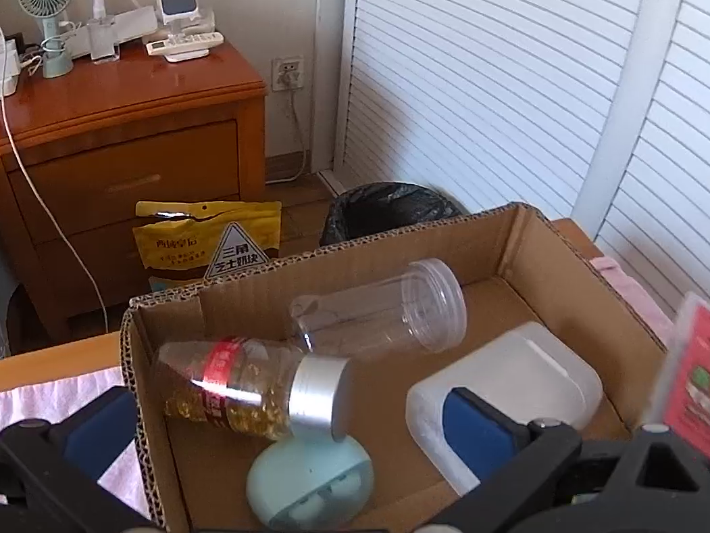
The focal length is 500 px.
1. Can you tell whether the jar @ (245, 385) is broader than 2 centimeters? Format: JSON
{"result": true}
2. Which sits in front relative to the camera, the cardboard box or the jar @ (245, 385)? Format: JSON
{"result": "jar"}
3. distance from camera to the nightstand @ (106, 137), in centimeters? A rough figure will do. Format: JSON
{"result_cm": 70}
